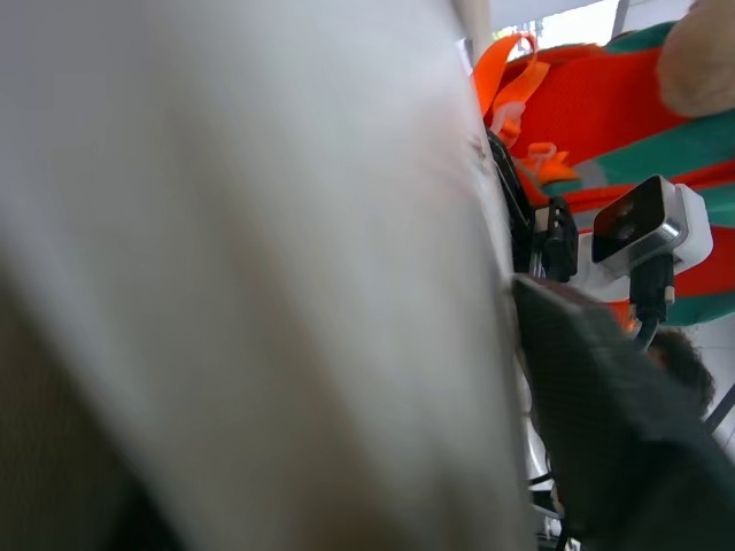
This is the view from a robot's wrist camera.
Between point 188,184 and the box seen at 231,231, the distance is 1.0 cm.
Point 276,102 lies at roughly 8.0 cm from the camera.
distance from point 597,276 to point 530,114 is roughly 20.3 cm
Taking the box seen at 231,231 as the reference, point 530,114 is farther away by 31.1 cm.
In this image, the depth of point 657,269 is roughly 20.4 cm.
